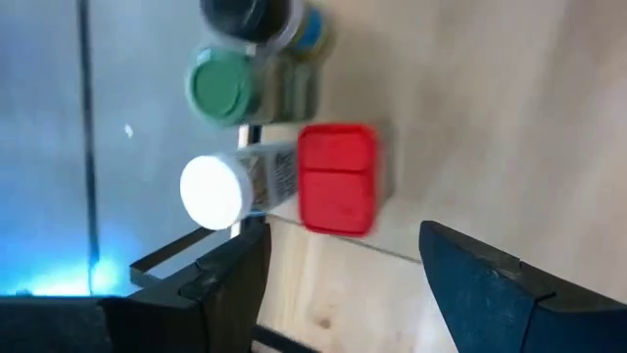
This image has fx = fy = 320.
Which way should a virtual pan shift the view, right or left, so that the white-lidded jar @ (212, 191) drifts toward the centre? left
If the white-lidded jar @ (212, 191) were dragged vertically to the bottom of the photo, would the bottom-right quarter contain it? no
